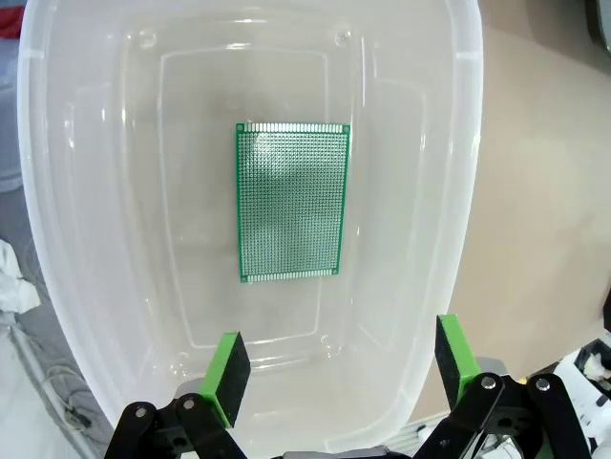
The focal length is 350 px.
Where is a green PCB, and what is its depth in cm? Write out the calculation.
Location: (291, 163)
Edges: (238, 202), (344, 202)
Size in the image = 344 - 238 = 106 px
Physical size ≈ 8.0 cm
Distance from the camera = focal length · physical size / size in the image = 350 · 8.0 / 106 = 26.4 cm
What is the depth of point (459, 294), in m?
0.342
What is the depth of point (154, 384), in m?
0.278
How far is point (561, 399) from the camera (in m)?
0.074
